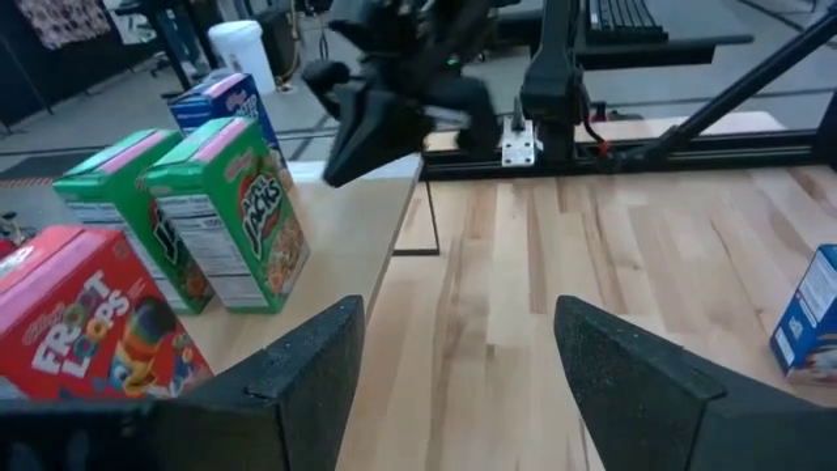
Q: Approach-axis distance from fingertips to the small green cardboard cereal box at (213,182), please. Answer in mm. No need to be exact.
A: 152 millimetres
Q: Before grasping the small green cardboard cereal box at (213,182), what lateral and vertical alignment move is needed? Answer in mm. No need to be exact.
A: left: 135 millimetres and up: 1 millimetre
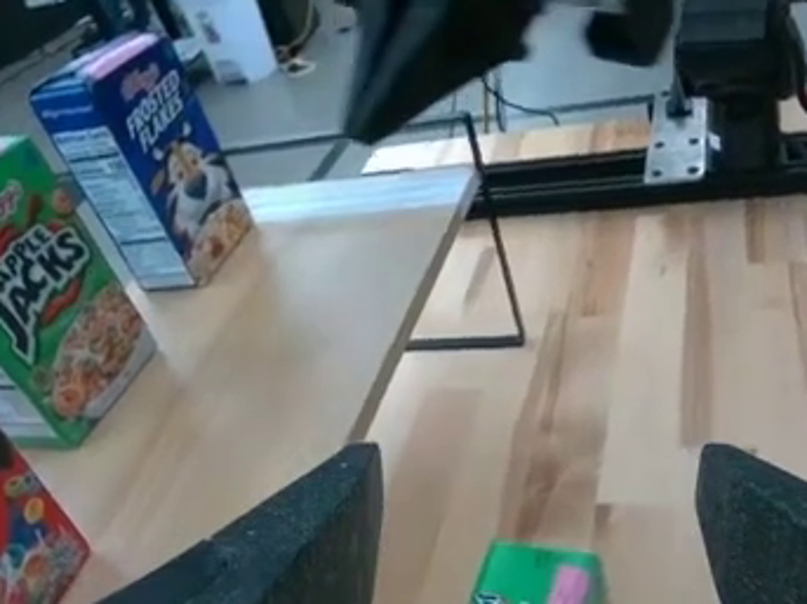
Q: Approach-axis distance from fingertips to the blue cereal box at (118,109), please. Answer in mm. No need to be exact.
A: 293 millimetres
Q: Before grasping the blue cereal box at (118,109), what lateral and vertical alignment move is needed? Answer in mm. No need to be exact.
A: left: 186 millimetres and up: 36 millimetres
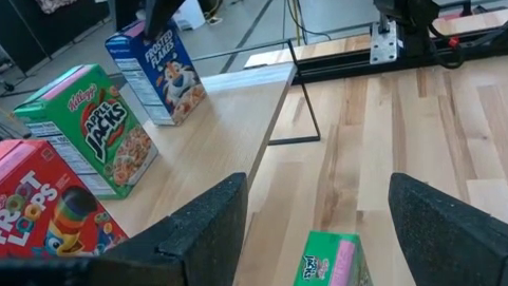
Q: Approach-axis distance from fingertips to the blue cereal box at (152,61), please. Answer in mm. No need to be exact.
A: 302 millimetres
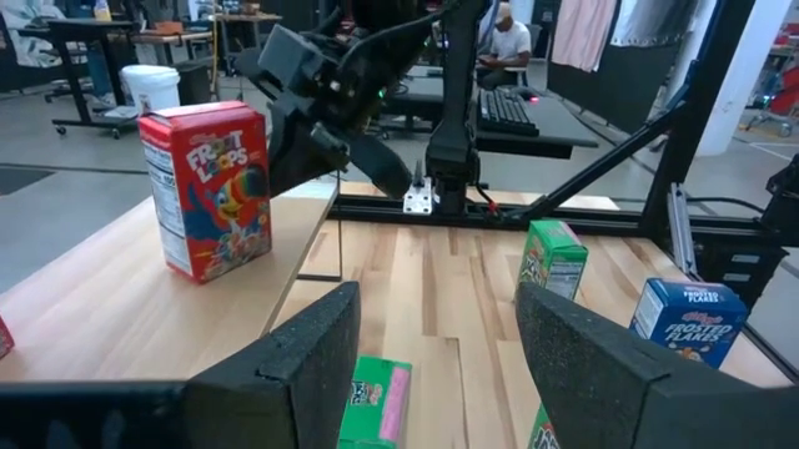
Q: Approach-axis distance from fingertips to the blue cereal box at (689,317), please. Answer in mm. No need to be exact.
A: 215 millimetres
